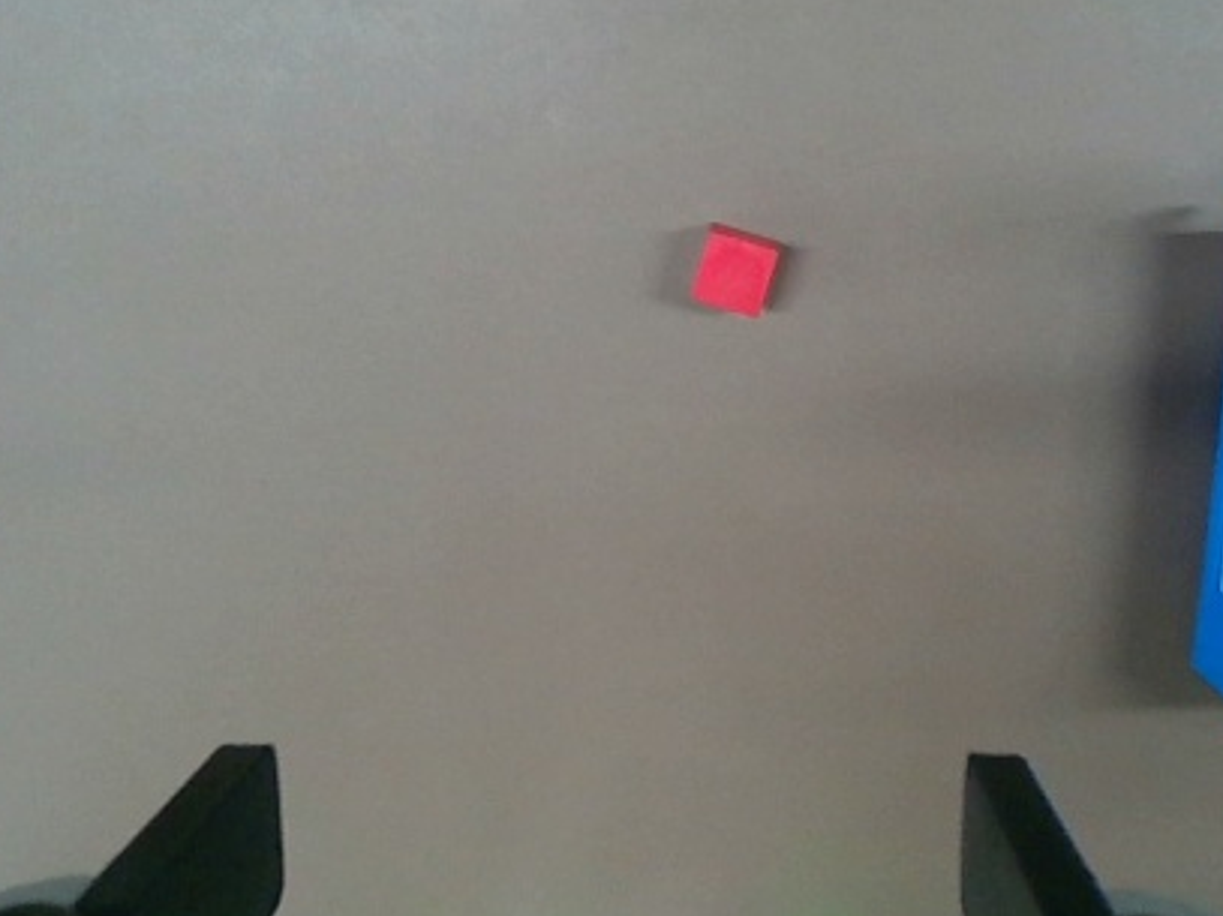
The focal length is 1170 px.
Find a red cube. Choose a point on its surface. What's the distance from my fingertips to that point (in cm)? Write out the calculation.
Where the fingertips would meet: at (615, 825), depth ≈ 16.4 cm
Red cube: at (734, 265), depth ≈ 59.0 cm
Ahead = object depth - fingertip depth = 59.0 - 16.4 = 42.6 cm
Right of the fingertips ≈ 3.4 cm
Down from the fingertips ≈ -12.3 cm
Straight-line distance = √(ahead² + right² + down²) = √(42.6² + 3.4² + (-12.3)²) = 44.5 cm
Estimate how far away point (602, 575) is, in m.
0.649
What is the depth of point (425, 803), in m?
0.691
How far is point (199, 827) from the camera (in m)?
0.130
